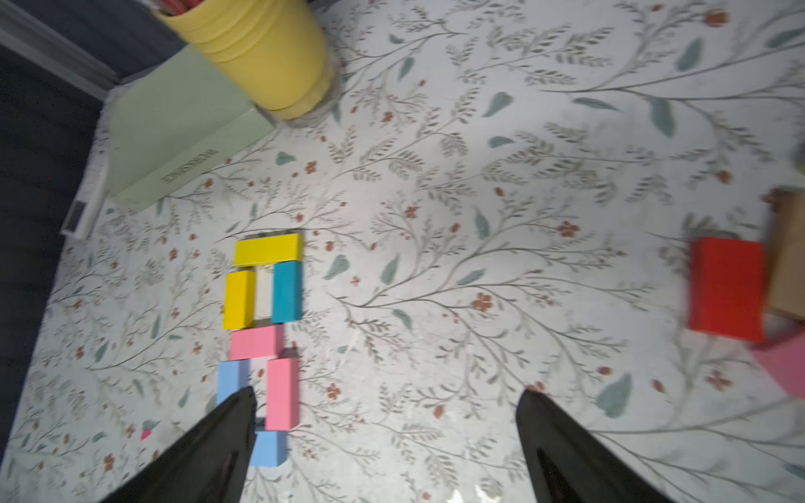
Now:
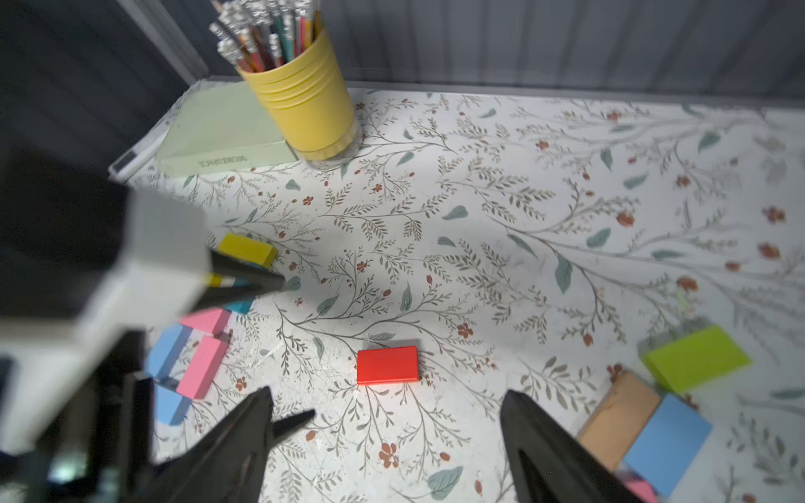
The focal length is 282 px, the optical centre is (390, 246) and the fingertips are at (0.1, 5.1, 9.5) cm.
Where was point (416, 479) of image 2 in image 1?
[581, 407]
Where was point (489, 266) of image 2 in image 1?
[566, 146]
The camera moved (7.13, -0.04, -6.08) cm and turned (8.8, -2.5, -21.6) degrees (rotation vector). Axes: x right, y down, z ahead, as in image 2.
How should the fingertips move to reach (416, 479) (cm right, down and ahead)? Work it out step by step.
Same point in image 1: (581, 407)
Lens distortion: small
Corrected for the turn = (581, 407) rotated by (-8.8, 2.5, 21.6) degrees = (532, 551)
Parallax in x = 532 - 416 = 116 px
Pixels from centre = 532 - 390 = 142 px
Depth = (focal length * move right - pixels from centre * move ahead) / parallax = (282 * 7.13 - 142 * (-6.08)) / 116 = (2010.66 - (-863.36)) / 116 = 2874.02 / 116 = 24.8 cm
Right of the camera: about 2.2 cm
Down from the camera: about 19.2 cm
From the fingertips = (right, down, depth) - fingertips = (2.2, 19.2, 24.8) - (0.1, 5.1, 9.5) = (2.1, 14.1, 15.3) cm
Between the fingers? no
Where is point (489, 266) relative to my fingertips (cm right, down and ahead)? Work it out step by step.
Same point in image 1: (566, 146)
Lens distortion: small
Corrected for the turn = (566, 146) rotated by (-8.8, 2.5, 21.6) degrees = (596, 263)
Parallax in x = 596 - 489 = 107 px
Pixels from centre = 596 - 390 = 206 px
Depth = (focal length * move right - pixels from centre * move ahead) / parallax = (282 * 7.13 - 206 * (-6.08)) / 107 = (2010.66 - (-1252.48)) / 107 = 3263.14 / 107 = 30.5 cm
Right of the camera: about 10.7 cm
Down from the camera: about 2.0 cm
From the fingertips = (right, down, depth) - fingertips = (10.7, 2.0, 30.5) - (0.1, 5.1, 9.5) = (10.6, -3.1, 21.0) cm
Between the fingers? no
